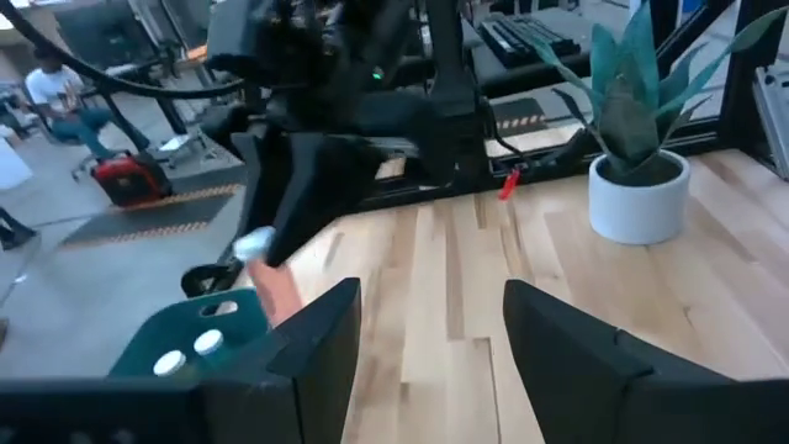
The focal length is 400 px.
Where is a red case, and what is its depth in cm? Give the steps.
Pixel: (130, 176)
Edge pixels: (124, 156), (138, 204)
Size in pixels = sqrt((138 - 124)^2 + (204 - 156)^2) = 50 px
Physical size ≈ 39.7 cm
Distance = focal length * physical size / size in pixels = 400 * 39.7 / 50 = 317.6 cm
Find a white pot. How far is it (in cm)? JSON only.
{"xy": [636, 213], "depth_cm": 42.1}
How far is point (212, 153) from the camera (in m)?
3.91
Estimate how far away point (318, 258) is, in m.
0.58
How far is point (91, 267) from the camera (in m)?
2.59
